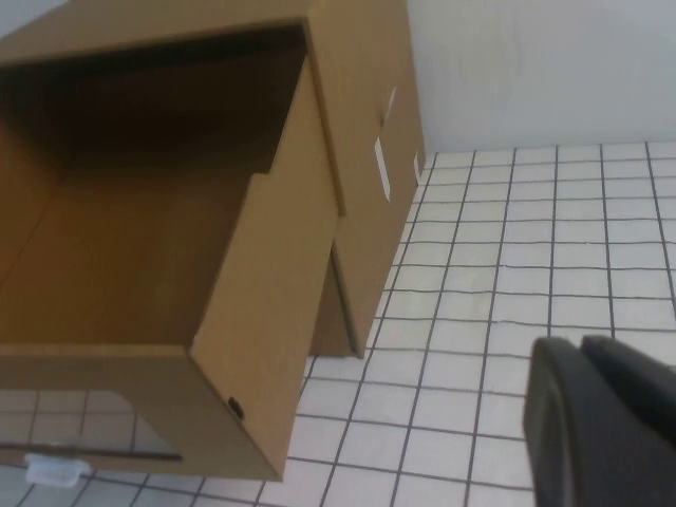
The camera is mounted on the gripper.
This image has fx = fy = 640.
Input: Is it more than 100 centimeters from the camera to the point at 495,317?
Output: no
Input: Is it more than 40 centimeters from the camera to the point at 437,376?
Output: yes
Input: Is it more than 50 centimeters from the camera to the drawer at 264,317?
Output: no
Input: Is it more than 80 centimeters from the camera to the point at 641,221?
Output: no
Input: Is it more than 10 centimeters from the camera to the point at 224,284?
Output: yes
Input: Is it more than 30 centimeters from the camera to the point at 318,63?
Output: yes
